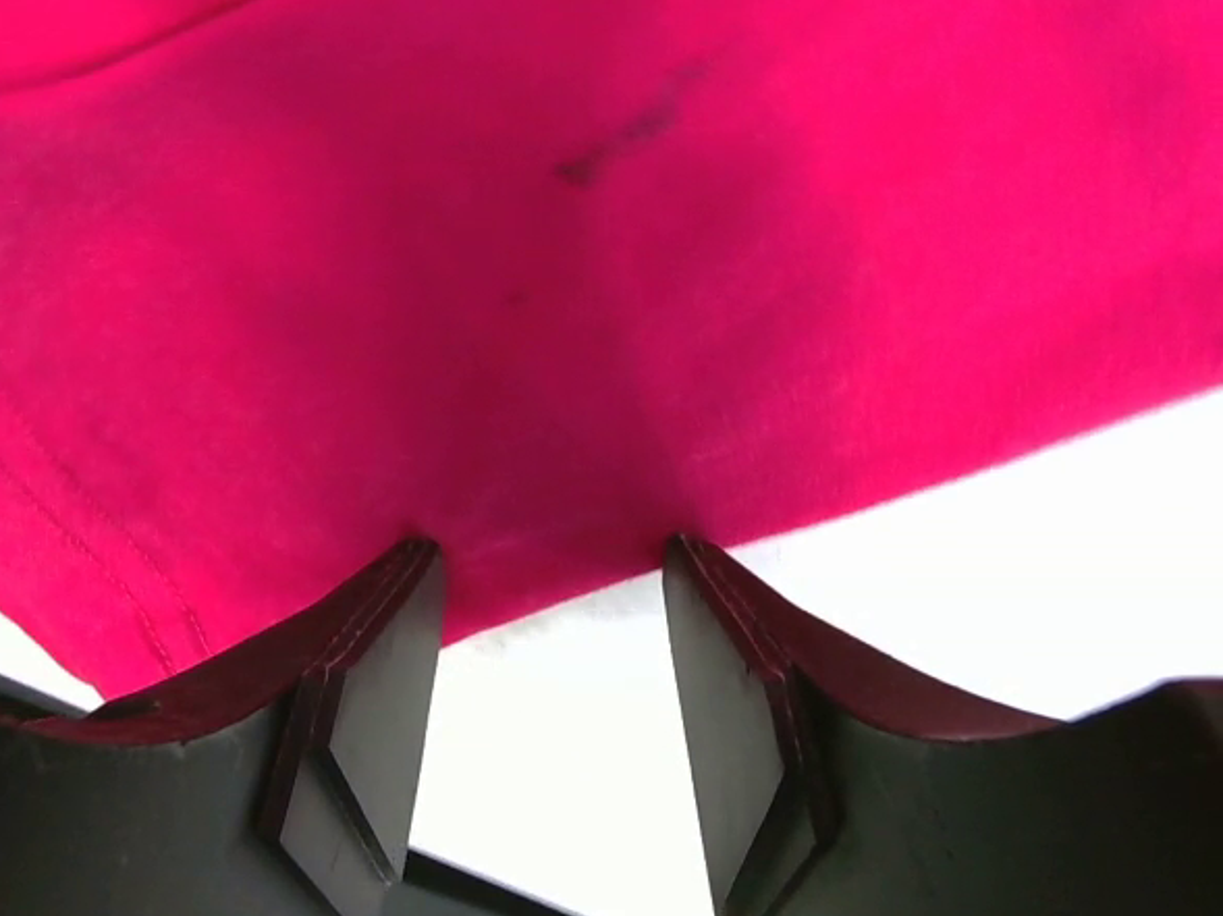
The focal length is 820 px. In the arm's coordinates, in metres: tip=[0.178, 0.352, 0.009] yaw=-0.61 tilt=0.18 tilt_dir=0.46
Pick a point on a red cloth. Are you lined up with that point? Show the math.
Red cloth: pixel (547, 258)
Where the gripper would land: (538, 544)
Offset right in the image ≈ 0.001 m
Offset up in the image ≈ 0.056 m
Image right, in the arm's axes = (cos(yaw), sin(yaw)) = (cos(-0.61), sin(-0.61)) = (0.820, -0.573)
Image up, in the arm's axes = (-sin(yaw), cos(yaw)) = (0.573, 0.820)
Move = offset right × image right + offset up × image up = 0.001 × (0.820, -0.573) + 0.056 × (0.573, 0.820) = (0.033, 0.045) m
Target = tip + move = (0.178, 0.352) + (0.033, 0.045) = (0.211, 0.397) m
Distance to move = √(0.033² + 0.045²) = 0.056 m
Lined up (within 0.02 m)? 0.056 ≥ 0.02, so no
